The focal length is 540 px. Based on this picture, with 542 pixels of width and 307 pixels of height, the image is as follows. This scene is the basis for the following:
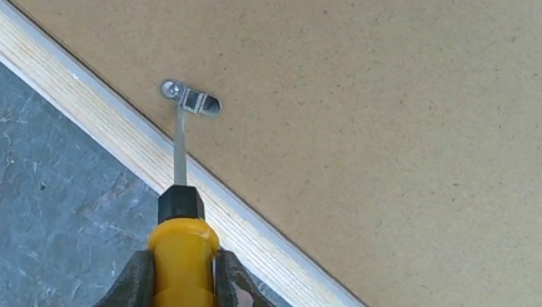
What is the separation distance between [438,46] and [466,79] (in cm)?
1.4

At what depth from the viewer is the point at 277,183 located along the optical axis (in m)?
0.203

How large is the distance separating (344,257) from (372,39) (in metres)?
0.081

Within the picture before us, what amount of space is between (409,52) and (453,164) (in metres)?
0.042

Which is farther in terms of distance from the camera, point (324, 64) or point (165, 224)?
point (324, 64)

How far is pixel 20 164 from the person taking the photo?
0.709 feet

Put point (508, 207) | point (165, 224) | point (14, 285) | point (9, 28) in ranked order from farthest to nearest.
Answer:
point (14, 285)
point (508, 207)
point (9, 28)
point (165, 224)

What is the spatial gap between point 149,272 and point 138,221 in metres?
0.108

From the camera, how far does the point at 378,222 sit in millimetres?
205

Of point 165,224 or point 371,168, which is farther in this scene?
point 371,168

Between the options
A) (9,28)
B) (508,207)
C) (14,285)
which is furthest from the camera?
(14,285)

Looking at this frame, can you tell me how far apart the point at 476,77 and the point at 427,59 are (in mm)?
17

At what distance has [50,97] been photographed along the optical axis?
0.607 feet

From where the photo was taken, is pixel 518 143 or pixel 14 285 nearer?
pixel 518 143

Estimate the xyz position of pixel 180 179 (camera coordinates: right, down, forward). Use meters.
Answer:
(-0.029, 0.008, 0.171)

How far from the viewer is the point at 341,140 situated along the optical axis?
0.197m

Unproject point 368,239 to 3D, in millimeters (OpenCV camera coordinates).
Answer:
(36, 33, 208)

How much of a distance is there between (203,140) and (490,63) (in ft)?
0.322

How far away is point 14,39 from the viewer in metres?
0.180

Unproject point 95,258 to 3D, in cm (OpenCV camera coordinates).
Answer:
(-7.7, 4.6, 22.9)

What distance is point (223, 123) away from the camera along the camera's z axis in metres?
0.197

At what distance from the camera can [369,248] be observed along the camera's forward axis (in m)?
0.209

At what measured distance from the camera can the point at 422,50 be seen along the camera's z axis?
0.610ft
